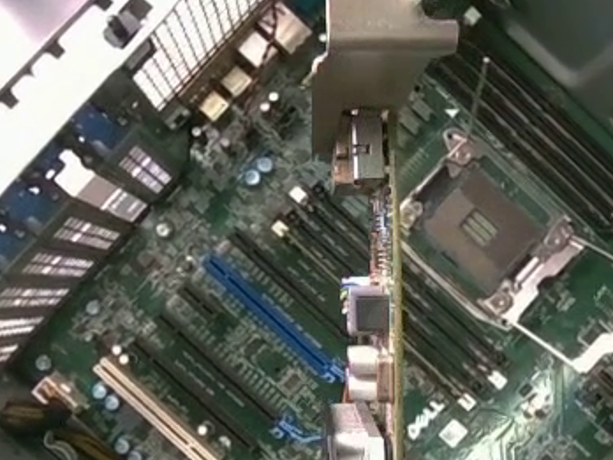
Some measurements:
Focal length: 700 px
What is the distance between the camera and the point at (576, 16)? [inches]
It's 13.7 in away.
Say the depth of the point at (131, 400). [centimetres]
Looks like 36.7 cm.
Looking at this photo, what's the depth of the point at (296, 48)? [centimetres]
39.1 cm.
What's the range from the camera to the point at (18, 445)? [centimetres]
The camera is 32.2 cm from the point at (18, 445).
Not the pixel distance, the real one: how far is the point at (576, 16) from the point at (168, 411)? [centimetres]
29.2 cm or so.
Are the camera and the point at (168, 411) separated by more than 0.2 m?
yes
